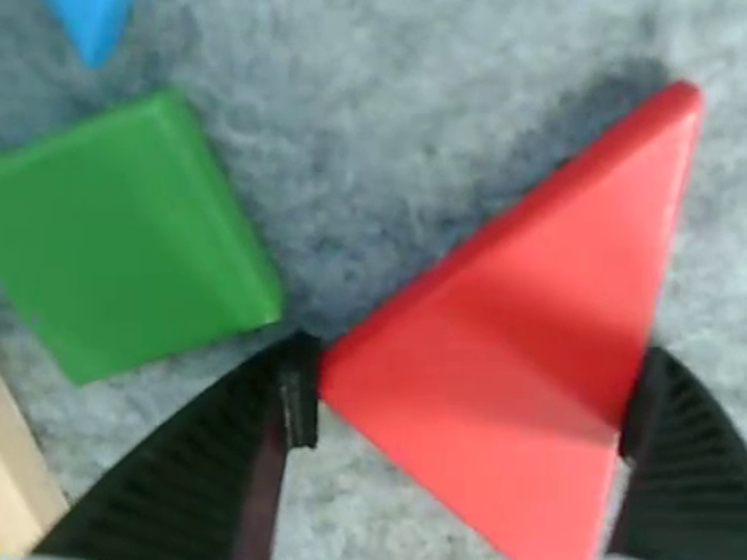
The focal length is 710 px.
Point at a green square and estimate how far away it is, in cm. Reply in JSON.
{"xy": [110, 228], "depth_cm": 9.7}
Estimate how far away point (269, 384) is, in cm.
10.4
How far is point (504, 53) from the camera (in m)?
0.096
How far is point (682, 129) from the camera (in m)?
0.090
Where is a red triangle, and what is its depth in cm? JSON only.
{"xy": [487, 379], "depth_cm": 10.8}
